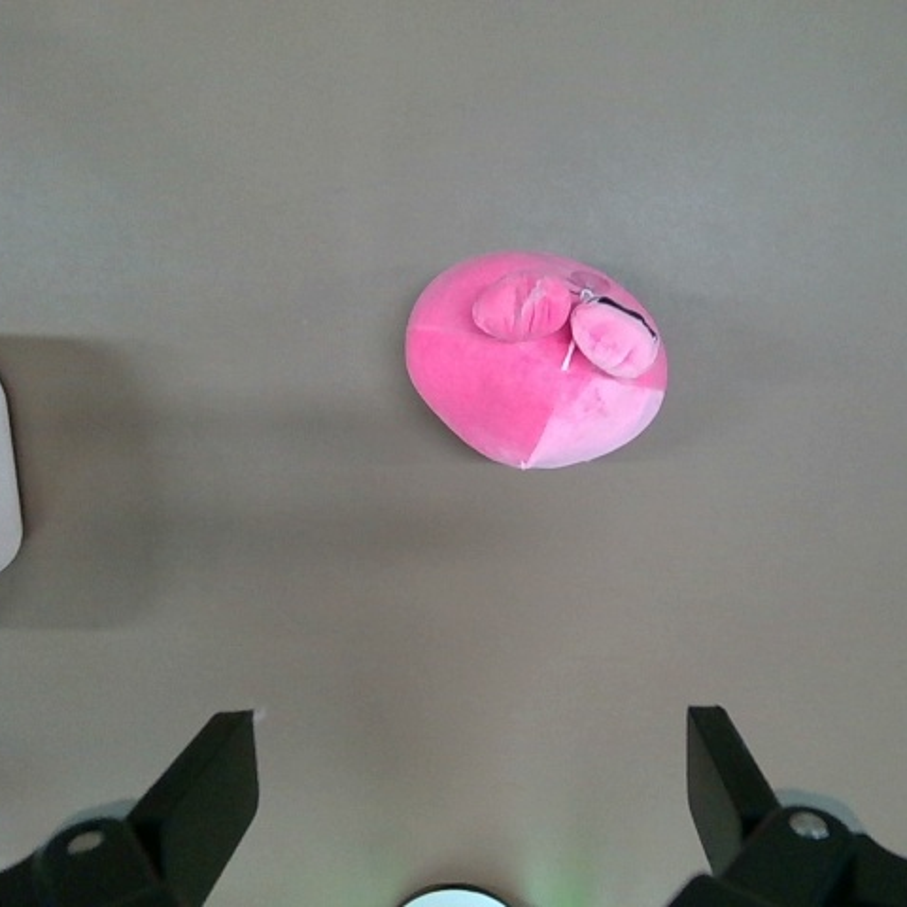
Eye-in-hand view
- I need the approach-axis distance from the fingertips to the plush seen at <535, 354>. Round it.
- ~11in.
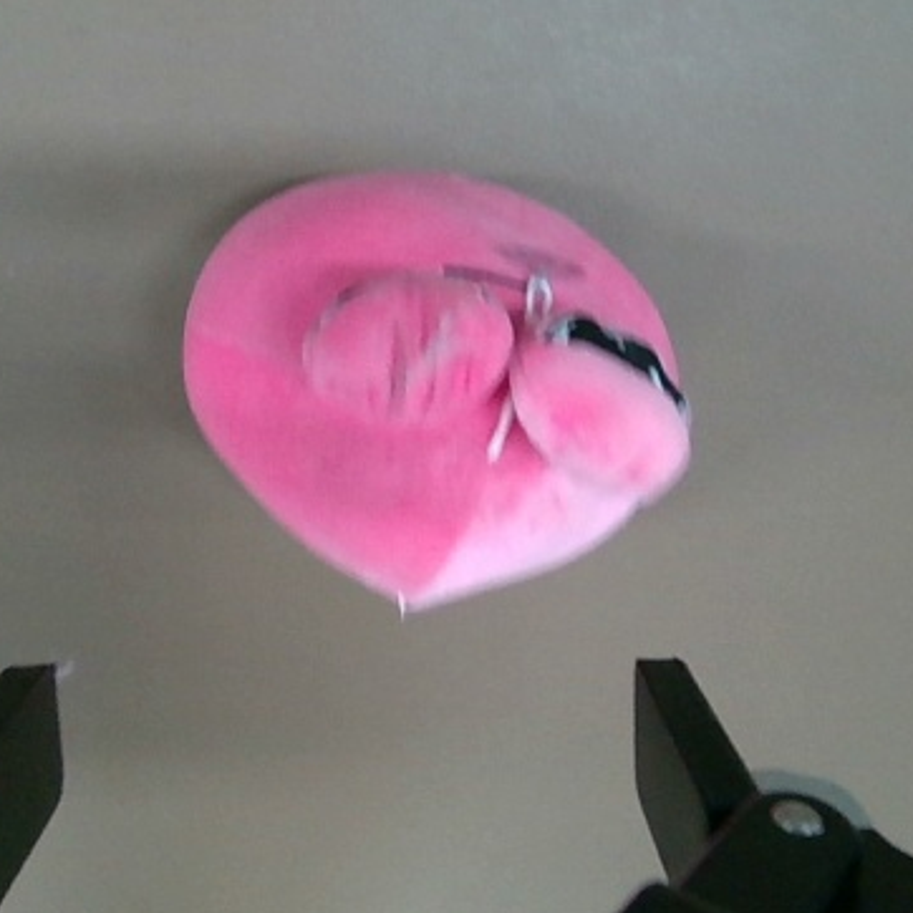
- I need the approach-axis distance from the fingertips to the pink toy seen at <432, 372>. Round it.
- ~4in.
